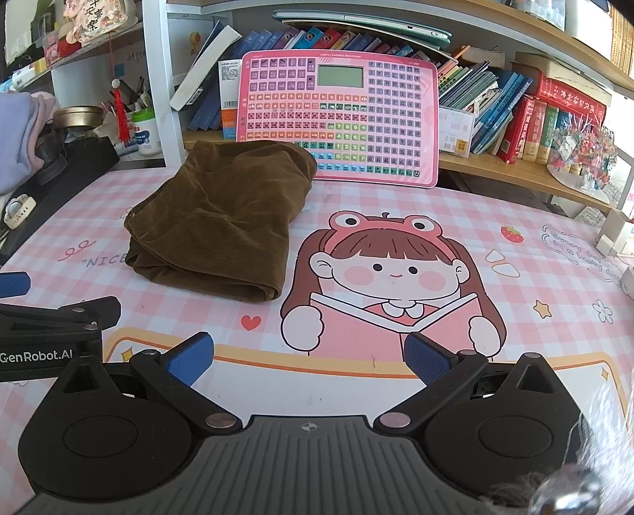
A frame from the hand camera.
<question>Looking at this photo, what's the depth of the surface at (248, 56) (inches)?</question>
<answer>About 14.9 inches.</answer>
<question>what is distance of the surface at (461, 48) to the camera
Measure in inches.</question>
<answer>About 14.0 inches.</answer>
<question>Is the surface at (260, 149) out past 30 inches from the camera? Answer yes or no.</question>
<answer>No.</answer>
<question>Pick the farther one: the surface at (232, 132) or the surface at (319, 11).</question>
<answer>The surface at (232, 132).</answer>
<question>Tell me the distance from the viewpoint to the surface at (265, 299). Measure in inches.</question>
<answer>About 9.9 inches.</answer>
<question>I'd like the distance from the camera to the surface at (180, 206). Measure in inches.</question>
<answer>About 11.2 inches.</answer>
